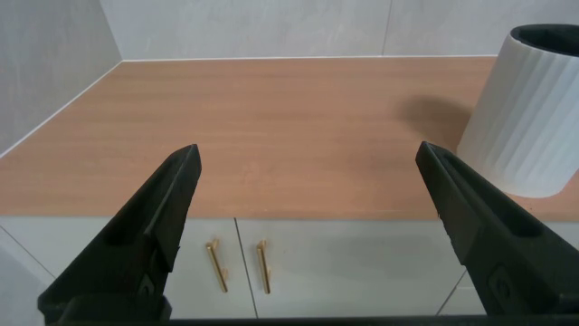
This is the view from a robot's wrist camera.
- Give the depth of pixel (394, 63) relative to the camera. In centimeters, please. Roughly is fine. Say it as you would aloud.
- Eighty-five centimetres.
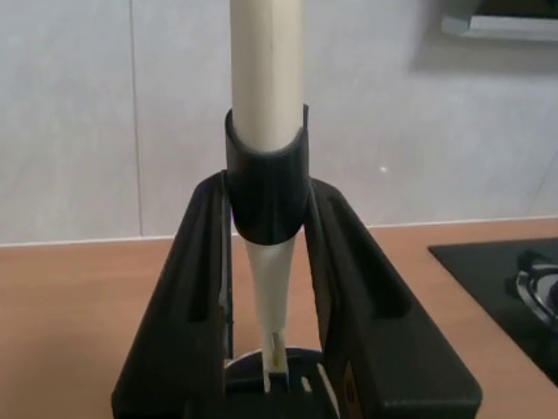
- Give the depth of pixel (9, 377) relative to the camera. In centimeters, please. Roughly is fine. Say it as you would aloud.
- Forty-four centimetres.
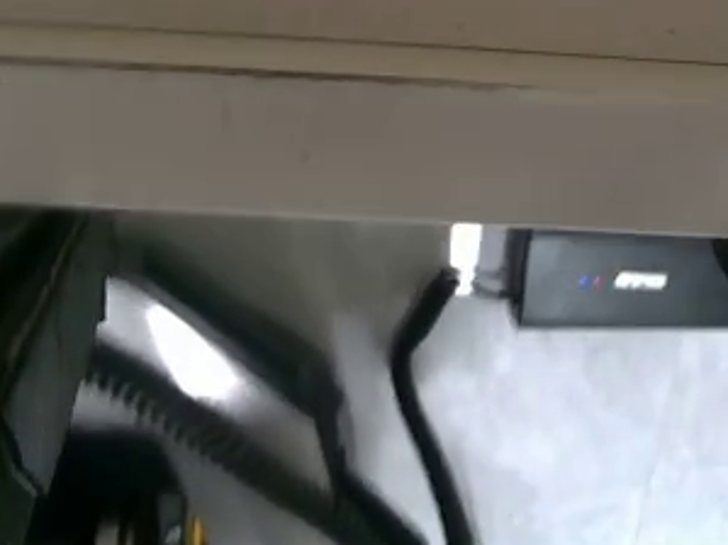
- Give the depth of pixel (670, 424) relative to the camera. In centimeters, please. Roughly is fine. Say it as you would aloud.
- Eighty-two centimetres.
